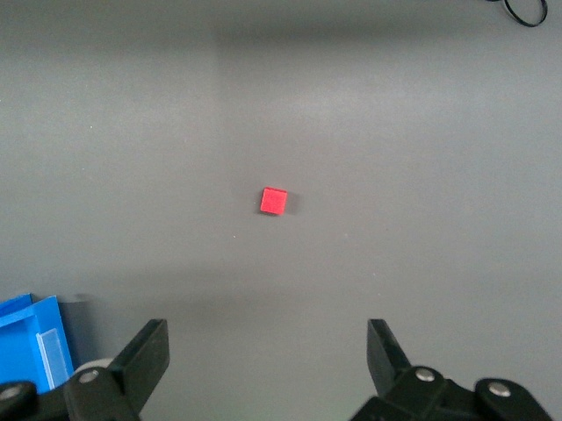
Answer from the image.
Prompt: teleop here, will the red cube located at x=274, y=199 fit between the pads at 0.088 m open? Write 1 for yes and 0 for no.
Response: 1

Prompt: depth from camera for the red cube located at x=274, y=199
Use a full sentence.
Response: Measured from the camera, the red cube located at x=274, y=199 is 55.4 cm away.

